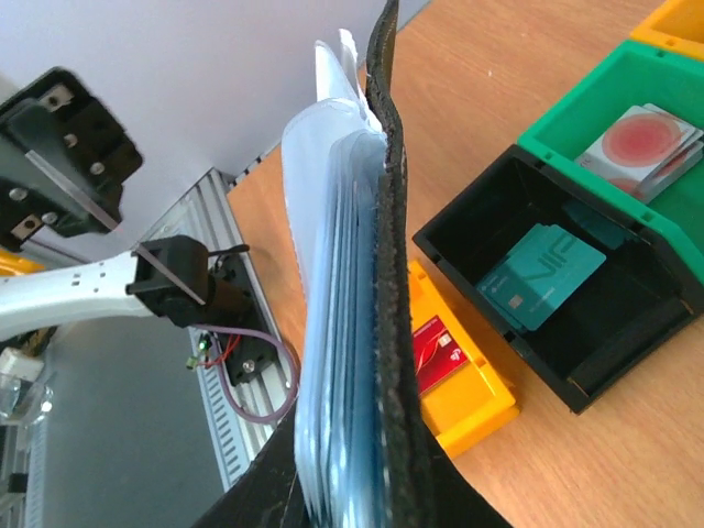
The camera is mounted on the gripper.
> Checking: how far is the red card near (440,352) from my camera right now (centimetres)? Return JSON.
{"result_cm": 39.8}
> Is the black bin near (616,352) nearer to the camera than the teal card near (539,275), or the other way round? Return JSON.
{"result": "black bin"}
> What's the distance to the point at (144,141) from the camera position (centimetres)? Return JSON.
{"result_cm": 69.0}
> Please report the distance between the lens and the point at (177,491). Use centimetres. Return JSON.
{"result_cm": 50.8}
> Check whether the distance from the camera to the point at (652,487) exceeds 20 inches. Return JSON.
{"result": false}
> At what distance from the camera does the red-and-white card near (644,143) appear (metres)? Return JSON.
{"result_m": 0.350}
